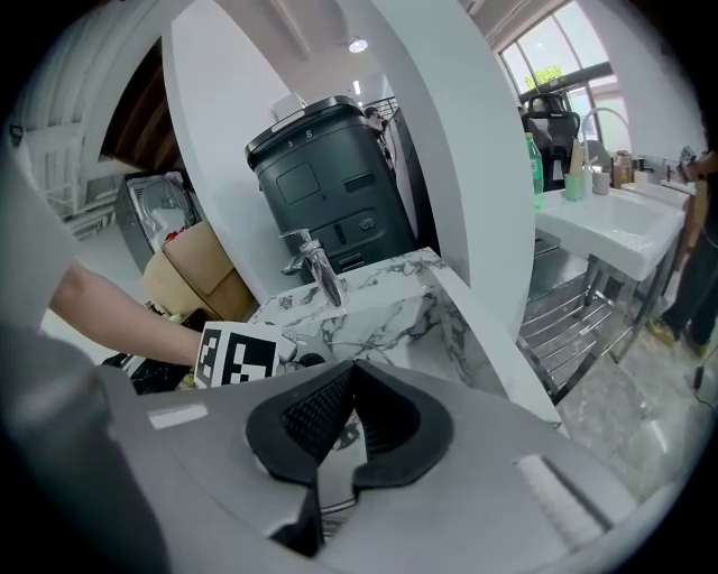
Looking at the tap at [314, 262] and the surface at [235, 315], the camera sits closer to the tap at [314, 262].
The z-distance from the camera to the surface at [496, 251] is 35.0 centimetres.
From where the picture was taken, the surface at [268, 230] is about 83.2 centimetres away.
The camera depth at the surface at [368, 231] is 65.9 centimetres.
The distance between the lens and the surface at [346, 299] is 36.6 centimetres.
